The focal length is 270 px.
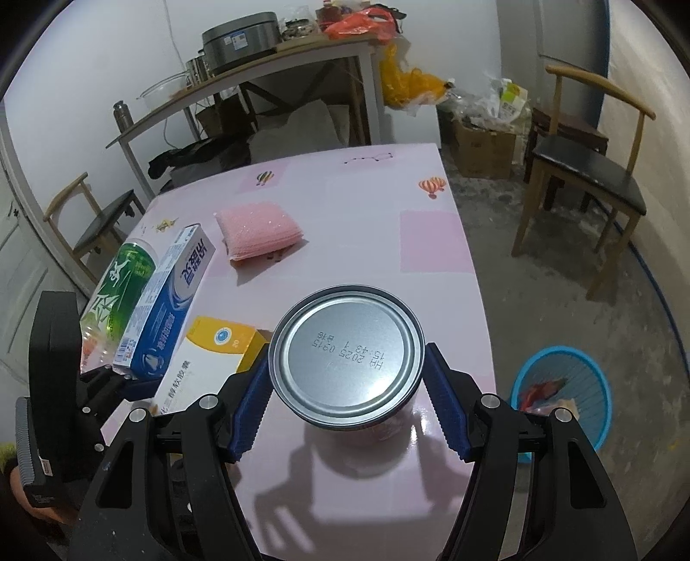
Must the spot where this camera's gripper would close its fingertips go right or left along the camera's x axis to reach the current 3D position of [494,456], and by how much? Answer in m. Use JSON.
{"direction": "right", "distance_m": 0.035}

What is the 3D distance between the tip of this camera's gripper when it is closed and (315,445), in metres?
0.08

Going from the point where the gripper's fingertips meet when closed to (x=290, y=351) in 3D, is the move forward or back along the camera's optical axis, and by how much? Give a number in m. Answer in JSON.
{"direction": "back", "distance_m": 0.026}

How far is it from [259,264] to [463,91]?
174.2cm

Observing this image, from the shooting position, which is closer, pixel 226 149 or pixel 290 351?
pixel 290 351

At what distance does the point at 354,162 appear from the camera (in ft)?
1.33

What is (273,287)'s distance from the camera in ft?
0.85

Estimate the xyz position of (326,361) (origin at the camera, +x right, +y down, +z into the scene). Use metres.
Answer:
(-0.010, 0.030, 0.099)

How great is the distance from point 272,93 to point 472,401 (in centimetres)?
188.9

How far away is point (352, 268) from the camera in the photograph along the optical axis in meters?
0.26

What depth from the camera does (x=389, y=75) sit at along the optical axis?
3.827ft

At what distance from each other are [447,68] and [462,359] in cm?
202.0

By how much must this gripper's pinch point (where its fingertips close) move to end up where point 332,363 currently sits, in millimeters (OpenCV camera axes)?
(-9, -6, -31)

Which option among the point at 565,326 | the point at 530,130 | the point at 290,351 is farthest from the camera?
the point at 530,130

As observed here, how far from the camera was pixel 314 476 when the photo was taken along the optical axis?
0.456ft

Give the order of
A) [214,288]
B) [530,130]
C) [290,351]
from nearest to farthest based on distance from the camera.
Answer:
[290,351] → [214,288] → [530,130]

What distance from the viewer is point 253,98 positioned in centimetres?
148.1

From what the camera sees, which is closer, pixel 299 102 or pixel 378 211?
pixel 378 211

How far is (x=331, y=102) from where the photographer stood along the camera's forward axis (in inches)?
45.97

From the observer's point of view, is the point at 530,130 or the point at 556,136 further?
the point at 530,130

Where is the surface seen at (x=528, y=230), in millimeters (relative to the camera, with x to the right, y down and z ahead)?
(721, -218, 906)

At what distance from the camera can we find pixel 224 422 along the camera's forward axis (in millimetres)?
66

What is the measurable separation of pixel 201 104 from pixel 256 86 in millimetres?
392

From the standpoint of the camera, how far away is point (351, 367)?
0.10 metres

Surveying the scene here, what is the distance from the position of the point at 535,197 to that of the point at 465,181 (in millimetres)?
607

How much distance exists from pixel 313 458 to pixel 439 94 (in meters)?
1.77

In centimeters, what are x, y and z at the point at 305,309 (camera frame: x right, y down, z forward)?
(-2.1, 1.1, 11.5)
